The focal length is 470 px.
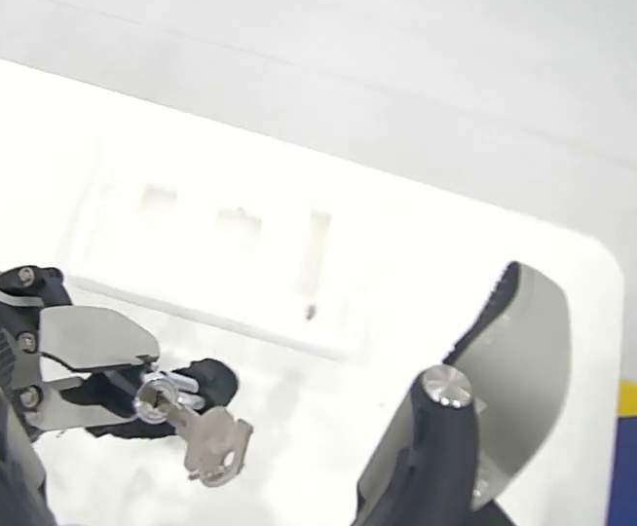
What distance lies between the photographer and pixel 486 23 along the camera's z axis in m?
1.54

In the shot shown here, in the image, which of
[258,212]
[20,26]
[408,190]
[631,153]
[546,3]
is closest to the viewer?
[258,212]

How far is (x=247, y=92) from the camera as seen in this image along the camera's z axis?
1311 millimetres

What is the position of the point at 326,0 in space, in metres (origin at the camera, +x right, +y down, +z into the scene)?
(0.025, -0.825, 1.477)

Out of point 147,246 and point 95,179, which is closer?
point 147,246

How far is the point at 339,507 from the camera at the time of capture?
1.468 feet

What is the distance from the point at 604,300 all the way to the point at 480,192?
2.591ft

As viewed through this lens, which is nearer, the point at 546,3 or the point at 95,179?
the point at 95,179

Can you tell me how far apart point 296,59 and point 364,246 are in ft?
3.45

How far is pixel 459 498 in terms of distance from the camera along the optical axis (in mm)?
75

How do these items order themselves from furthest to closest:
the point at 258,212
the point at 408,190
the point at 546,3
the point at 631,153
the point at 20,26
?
the point at 546,3 → the point at 631,153 → the point at 20,26 → the point at 408,190 → the point at 258,212

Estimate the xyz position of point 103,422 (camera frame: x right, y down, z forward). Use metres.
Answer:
(-0.093, 0.070, 0.189)

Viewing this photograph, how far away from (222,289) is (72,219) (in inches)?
7.70

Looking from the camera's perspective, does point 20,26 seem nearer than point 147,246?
No

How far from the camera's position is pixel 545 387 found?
0.315 ft

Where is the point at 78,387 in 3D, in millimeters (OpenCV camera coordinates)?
(-111, 59, 199)

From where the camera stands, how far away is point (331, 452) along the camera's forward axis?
46.2 cm

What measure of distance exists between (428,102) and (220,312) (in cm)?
114.9

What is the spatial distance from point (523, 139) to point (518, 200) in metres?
0.20

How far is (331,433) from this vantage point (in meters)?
0.47

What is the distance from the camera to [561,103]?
1.48 meters

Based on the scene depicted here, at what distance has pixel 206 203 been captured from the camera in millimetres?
493
